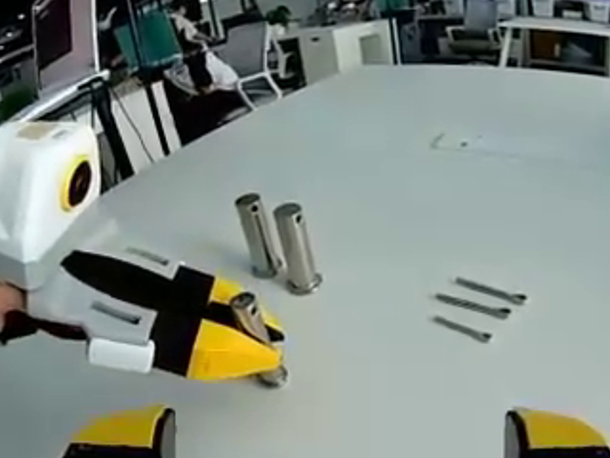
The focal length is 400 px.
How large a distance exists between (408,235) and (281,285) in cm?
11.5

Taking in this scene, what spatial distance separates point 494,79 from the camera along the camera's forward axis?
79.3 centimetres

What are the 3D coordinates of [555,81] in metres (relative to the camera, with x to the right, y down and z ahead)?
(0.561, -0.337, 0.738)

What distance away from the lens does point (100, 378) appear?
253 mm

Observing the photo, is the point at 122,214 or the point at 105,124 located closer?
the point at 122,214

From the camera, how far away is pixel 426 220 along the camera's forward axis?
0.351 m

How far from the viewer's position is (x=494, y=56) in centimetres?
393.8

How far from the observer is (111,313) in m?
0.177

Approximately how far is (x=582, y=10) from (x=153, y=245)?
5.308 metres

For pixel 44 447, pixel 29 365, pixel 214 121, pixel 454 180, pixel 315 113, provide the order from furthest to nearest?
1. pixel 214 121
2. pixel 315 113
3. pixel 454 180
4. pixel 29 365
5. pixel 44 447

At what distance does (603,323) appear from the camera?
0.203 metres

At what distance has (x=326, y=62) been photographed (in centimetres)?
344.9

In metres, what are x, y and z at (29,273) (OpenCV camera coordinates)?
(-0.124, 0.019, 0.149)

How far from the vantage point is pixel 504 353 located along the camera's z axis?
209 millimetres

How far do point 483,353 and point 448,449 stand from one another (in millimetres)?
67

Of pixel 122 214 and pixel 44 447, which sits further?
pixel 122 214

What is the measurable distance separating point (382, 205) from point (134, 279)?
0.252 meters
